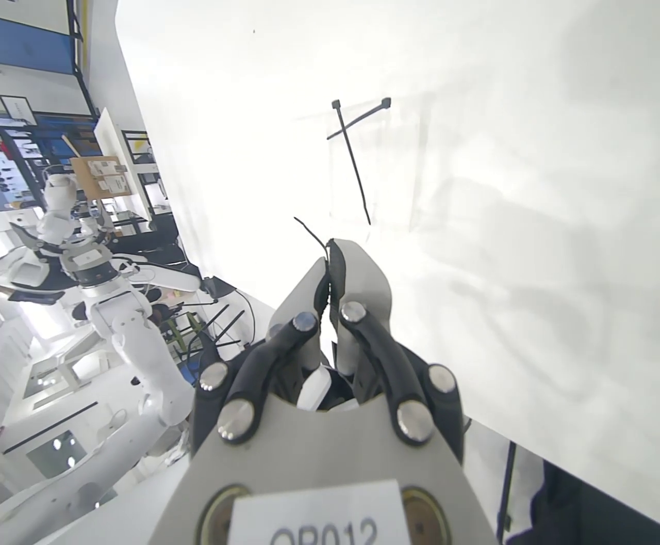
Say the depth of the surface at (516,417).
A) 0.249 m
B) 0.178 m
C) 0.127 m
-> B) 0.178 m
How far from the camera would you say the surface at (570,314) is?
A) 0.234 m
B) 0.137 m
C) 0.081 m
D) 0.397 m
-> B) 0.137 m
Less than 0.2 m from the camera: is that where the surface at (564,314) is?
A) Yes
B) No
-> A) Yes
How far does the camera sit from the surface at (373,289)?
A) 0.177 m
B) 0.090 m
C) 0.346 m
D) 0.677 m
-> B) 0.090 m
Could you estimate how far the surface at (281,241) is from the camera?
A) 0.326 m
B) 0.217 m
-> A) 0.326 m
